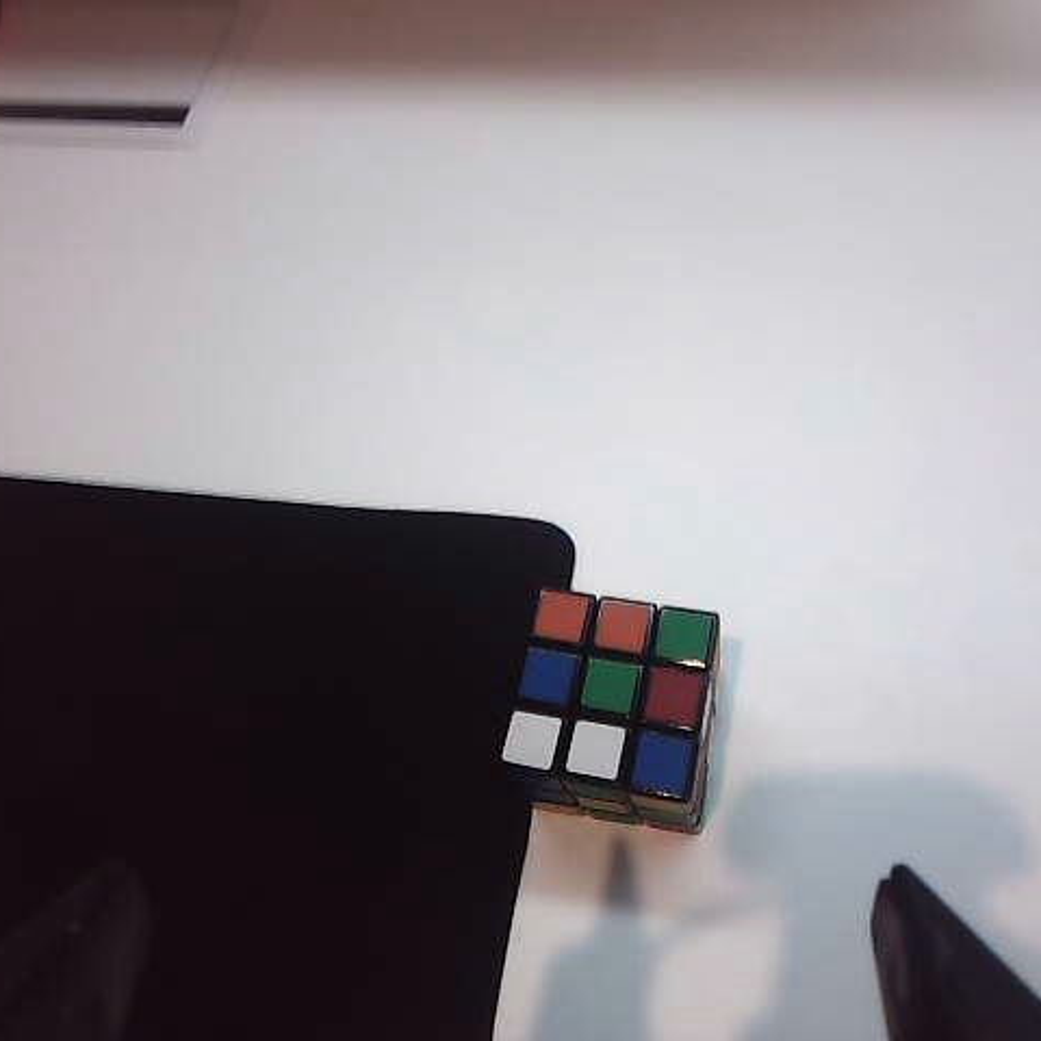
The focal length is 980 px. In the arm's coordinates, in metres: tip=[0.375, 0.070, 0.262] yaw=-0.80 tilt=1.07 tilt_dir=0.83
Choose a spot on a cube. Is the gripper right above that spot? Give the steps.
Cube: pixel (610, 725)
Spot straight below the gripper: (658, 1021)
Gap right in the image ≈ -0.010 m
Gap up in the image ≈ 0.073 m
Image right, in the arm's axes = (cos(yaw), sin(yaw)) = (cos(-0.80), sin(-0.80)) = (0.697, -0.717)
Image up, in the arm's axes = (-sin(yaw), cos(yaw)) = (0.717, 0.697)
Move = gap right · image right + gap up · image up = -0.010 · (0.697, -0.717) + 0.073 · (0.717, 0.697) = (0.045, 0.058) m
New position = tip + move = (0.375, 0.070) + (0.045, 0.058) = (0.420, 0.128) m
Distance to move = √(0.045² + 0.058²) = 0.073 m
Lined up (within 0.02 m)? 0.073 ≥ 0.02, so no
